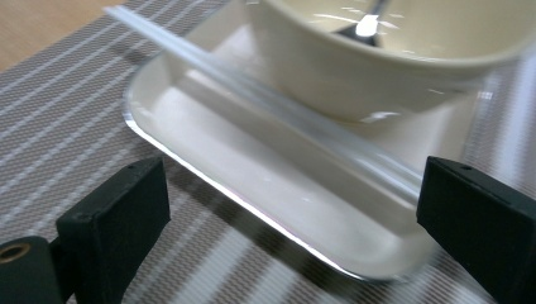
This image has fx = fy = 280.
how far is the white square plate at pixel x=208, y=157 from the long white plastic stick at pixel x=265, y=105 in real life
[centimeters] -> roughly 4 cm
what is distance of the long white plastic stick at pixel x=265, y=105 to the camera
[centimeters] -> roughly 15 cm
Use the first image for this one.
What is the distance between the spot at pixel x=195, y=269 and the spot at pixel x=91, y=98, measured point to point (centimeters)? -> roughly 11 cm
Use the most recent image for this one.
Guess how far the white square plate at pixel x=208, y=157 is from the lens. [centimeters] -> roughly 13 cm
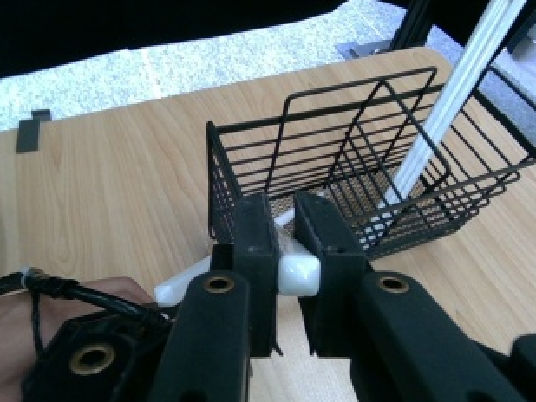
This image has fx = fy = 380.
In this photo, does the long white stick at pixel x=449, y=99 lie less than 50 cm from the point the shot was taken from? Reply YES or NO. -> YES
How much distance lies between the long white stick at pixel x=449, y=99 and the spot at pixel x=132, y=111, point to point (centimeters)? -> roughly 31 cm
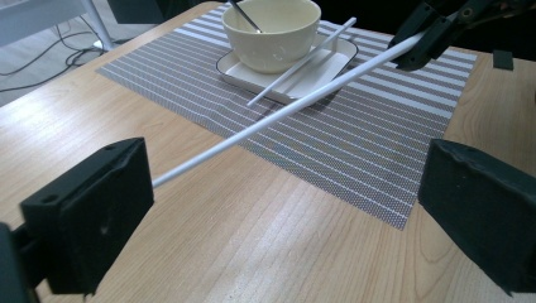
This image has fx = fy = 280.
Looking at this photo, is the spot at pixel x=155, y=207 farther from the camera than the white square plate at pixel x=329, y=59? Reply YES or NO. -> NO
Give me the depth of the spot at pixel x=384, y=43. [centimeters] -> roughly 40 cm
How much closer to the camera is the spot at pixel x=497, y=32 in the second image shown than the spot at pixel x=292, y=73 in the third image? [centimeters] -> 10 cm
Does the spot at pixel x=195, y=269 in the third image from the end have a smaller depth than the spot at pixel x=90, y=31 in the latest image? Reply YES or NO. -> YES
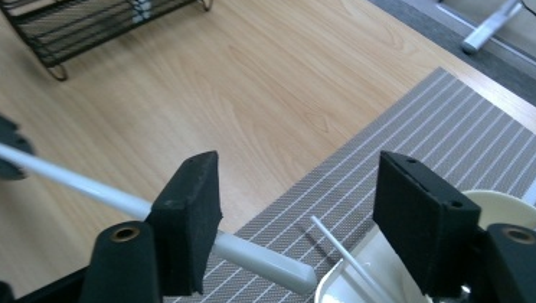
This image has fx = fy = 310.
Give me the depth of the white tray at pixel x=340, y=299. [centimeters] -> roughly 24 cm
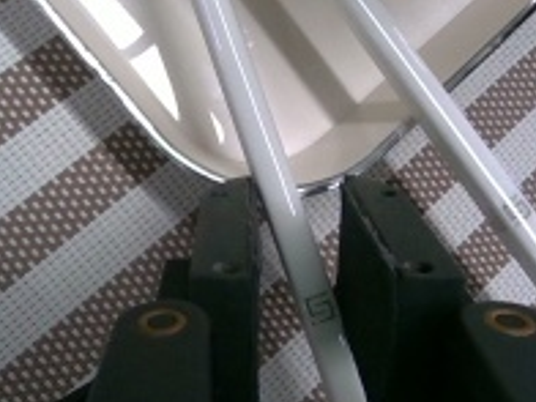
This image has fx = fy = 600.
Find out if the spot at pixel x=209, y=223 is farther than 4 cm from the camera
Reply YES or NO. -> YES
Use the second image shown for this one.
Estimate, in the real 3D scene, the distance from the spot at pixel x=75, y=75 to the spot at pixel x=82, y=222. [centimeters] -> roughly 124 cm
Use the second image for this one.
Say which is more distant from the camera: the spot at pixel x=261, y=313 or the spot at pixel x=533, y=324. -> the spot at pixel x=533, y=324
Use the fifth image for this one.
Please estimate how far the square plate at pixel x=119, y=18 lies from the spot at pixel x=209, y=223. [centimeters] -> roughly 6 cm
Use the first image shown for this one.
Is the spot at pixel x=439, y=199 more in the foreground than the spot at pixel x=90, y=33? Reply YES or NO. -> YES
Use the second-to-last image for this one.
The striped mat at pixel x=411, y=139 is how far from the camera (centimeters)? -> roughly 32 cm
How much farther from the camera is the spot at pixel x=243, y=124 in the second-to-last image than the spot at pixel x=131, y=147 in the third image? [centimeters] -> 24 cm
